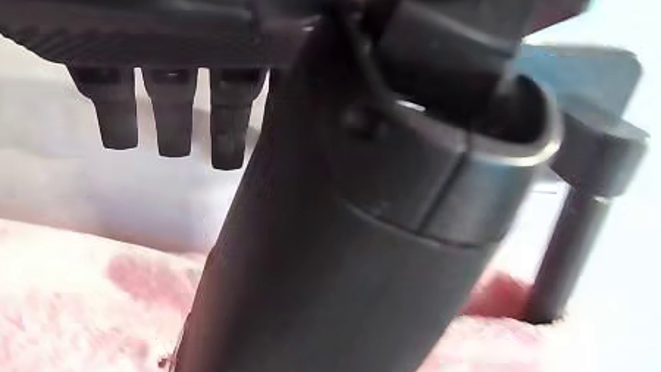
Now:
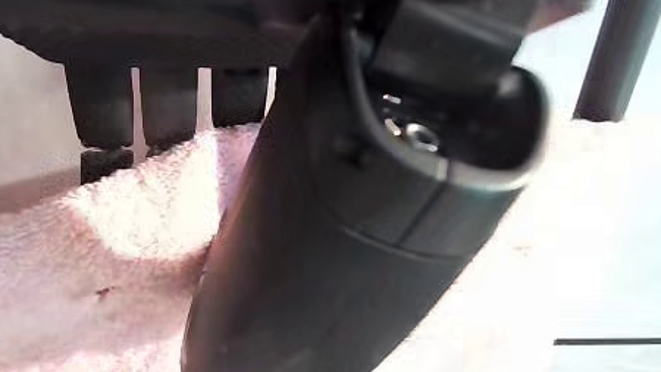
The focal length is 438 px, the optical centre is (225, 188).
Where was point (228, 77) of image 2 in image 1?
on the gripper
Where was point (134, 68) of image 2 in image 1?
on the gripper
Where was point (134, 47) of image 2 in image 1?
on the gripper
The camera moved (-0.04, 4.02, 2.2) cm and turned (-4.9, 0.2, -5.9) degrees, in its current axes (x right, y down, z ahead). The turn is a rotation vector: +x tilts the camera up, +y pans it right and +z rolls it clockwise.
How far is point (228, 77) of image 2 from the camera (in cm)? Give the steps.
Same point in image 1: it moves with the camera, so can't triangulate
Depth ≈ 10.8 cm
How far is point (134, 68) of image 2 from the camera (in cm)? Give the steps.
Same point in image 1: it moves with the camera, so can't triangulate
Depth ≈ 6.0 cm
